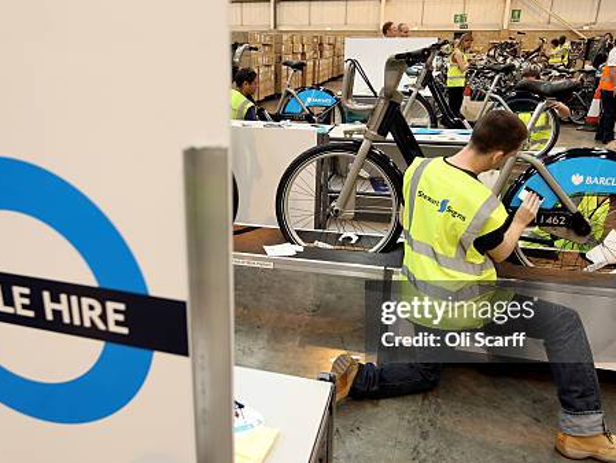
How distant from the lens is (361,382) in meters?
2.29

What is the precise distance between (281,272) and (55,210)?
10.4ft

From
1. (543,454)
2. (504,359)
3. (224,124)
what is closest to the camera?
(224,124)

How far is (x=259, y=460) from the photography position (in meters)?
1.06

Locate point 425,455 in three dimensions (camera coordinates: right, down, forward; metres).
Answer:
(0.47, 0.90, 2.05)

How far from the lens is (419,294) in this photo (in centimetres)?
222

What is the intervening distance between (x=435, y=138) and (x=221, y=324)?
10.3ft

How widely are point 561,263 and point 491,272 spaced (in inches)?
38.7

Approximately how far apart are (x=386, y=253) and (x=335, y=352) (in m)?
0.60

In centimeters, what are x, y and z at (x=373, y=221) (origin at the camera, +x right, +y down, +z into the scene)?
(52, -8, 400)

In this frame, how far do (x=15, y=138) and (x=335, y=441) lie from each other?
193 cm

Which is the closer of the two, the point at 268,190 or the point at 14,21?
the point at 14,21

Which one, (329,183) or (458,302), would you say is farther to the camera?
(329,183)

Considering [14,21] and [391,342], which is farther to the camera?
[391,342]

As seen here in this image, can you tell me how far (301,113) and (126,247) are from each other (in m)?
5.51

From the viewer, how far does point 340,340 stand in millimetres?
2810

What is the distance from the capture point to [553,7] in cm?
1566

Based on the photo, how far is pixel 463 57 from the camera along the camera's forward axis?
6.94m

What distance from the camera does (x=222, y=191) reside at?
43 cm

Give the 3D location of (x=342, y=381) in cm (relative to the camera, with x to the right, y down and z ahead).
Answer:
(15, 66, 222)

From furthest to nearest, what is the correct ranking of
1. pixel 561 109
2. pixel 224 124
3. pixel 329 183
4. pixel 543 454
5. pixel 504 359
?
1. pixel 329 183
2. pixel 561 109
3. pixel 504 359
4. pixel 543 454
5. pixel 224 124

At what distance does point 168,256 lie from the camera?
449 millimetres

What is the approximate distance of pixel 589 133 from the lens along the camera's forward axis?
26.7ft
